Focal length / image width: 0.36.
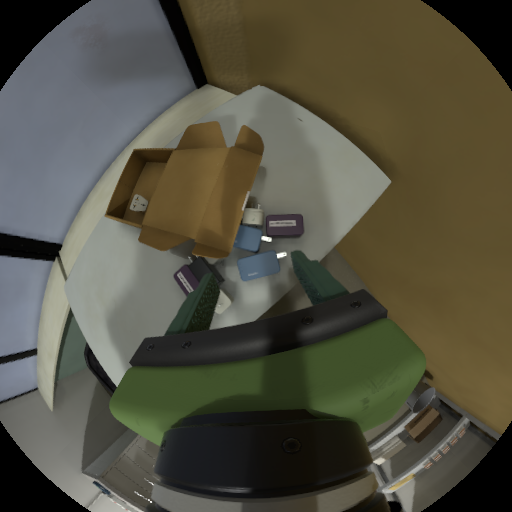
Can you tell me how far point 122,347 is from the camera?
1.087 feet

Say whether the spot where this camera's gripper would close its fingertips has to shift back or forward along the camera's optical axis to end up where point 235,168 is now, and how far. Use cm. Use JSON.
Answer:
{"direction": "forward", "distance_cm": 7.4}

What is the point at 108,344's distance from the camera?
0.335 m

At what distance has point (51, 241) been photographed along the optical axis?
360 millimetres

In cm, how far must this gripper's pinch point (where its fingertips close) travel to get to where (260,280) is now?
13.9

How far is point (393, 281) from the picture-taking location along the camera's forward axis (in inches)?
26.23

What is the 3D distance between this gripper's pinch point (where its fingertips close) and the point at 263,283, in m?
0.139

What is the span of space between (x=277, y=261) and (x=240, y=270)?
0.061 metres

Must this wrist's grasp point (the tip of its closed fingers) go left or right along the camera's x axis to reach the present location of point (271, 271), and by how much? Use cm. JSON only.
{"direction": "right", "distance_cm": 2.7}

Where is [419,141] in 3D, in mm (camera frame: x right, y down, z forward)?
(317, -222, 203)

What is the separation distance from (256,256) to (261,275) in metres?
0.031

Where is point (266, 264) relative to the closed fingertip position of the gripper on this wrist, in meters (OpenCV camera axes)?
(0.019, -0.004, 0.107)

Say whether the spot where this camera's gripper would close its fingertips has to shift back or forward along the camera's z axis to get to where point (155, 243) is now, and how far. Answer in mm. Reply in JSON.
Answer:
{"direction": "forward", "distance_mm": 44}

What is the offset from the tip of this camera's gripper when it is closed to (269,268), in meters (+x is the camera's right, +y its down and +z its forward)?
(0.023, 0.003, 0.106)

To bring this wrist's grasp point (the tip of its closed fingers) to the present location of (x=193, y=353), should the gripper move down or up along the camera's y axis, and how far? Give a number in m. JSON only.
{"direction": "down", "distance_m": 0.021}

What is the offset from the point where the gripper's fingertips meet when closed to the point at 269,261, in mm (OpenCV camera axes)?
(23, -8, 107)

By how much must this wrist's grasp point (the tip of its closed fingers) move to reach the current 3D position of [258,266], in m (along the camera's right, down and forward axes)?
(0.006, 0.000, 0.107)

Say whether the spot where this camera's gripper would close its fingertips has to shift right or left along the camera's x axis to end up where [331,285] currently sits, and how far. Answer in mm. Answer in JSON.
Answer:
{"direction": "right", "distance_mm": 46}

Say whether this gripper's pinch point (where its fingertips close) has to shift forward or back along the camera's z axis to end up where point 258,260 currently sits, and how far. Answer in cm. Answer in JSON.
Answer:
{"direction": "forward", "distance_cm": 10.8}
